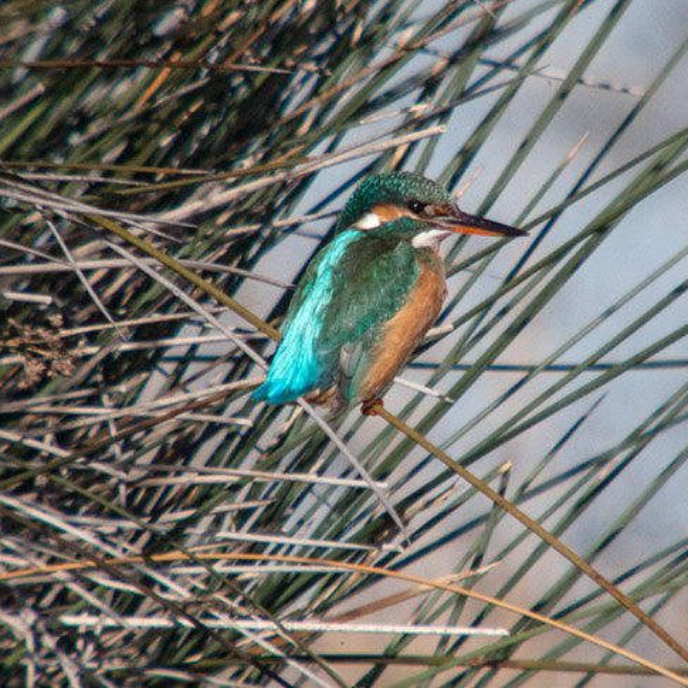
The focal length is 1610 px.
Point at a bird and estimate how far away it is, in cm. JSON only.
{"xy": [369, 294], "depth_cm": 66.8}
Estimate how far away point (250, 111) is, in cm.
55.1
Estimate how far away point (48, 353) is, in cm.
50.3
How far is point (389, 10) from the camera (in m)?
0.568
